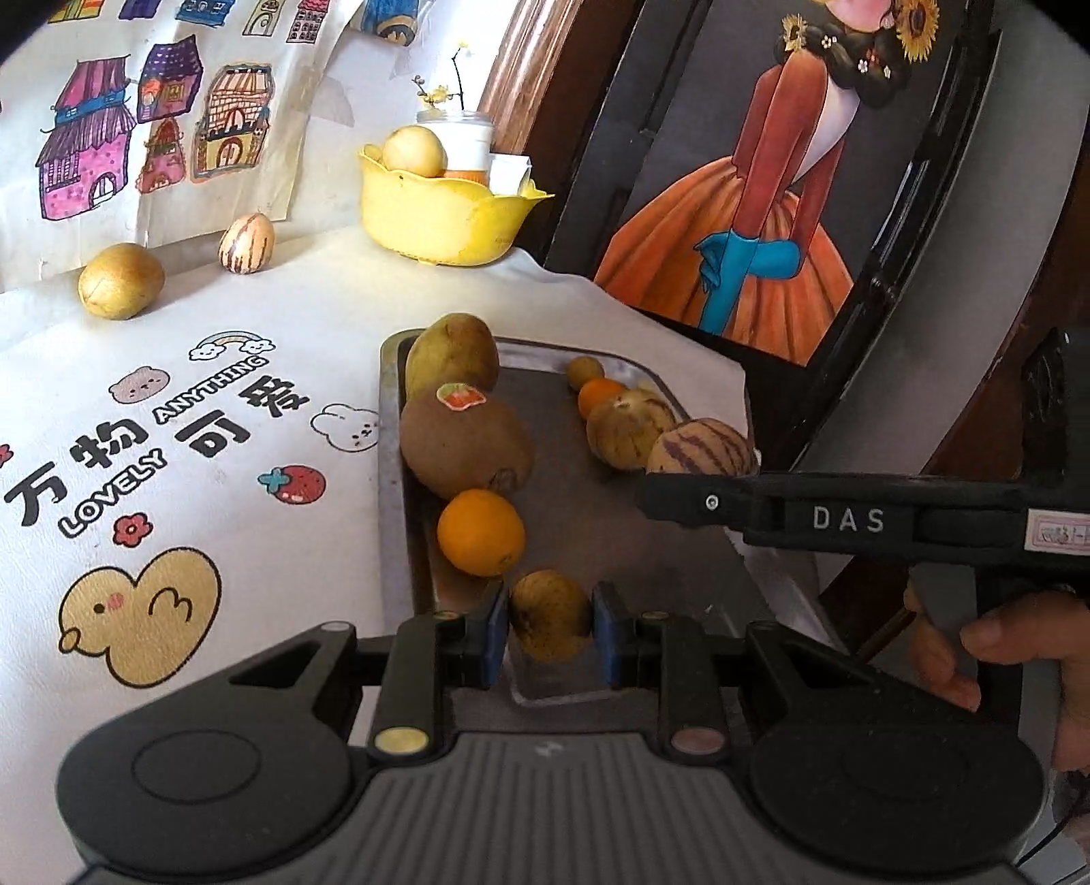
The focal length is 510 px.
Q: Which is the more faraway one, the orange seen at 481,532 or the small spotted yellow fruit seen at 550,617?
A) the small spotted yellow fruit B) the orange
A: B) the orange
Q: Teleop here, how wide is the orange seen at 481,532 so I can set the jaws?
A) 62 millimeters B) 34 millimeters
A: B) 34 millimeters
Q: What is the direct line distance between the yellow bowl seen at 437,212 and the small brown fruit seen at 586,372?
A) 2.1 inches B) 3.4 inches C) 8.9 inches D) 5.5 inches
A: C) 8.9 inches
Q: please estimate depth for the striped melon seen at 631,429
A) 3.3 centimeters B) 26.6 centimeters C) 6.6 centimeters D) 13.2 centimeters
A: B) 26.6 centimeters
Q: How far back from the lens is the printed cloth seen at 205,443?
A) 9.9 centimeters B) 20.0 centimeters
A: B) 20.0 centimeters
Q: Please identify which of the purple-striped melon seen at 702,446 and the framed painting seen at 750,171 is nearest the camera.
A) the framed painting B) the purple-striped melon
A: B) the purple-striped melon
